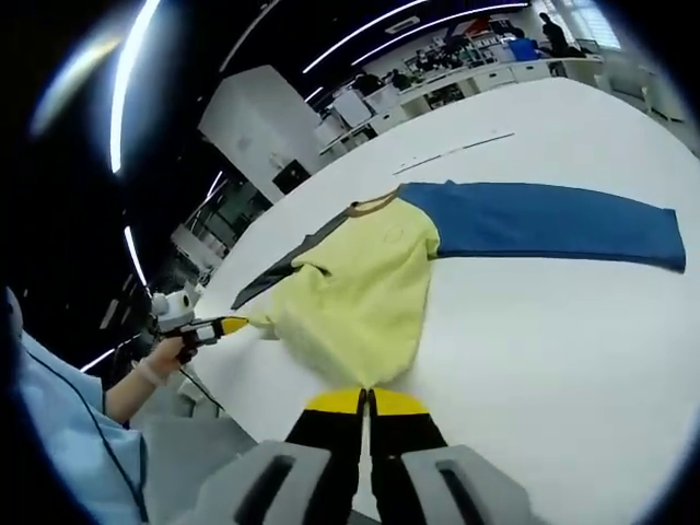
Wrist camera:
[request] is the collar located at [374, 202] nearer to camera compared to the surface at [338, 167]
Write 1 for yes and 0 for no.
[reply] 1
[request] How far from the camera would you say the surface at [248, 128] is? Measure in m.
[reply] About 2.24 m from the camera.
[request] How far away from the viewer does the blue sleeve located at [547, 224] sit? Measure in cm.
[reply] The camera is 17 cm from the blue sleeve located at [547, 224].
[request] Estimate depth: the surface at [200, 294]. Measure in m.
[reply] The depth is 1.30 m.
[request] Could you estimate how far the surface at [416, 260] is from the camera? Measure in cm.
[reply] Somewhere near 24 cm.
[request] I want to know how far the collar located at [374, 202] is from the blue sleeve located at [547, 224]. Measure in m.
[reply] I get 0.32 m.
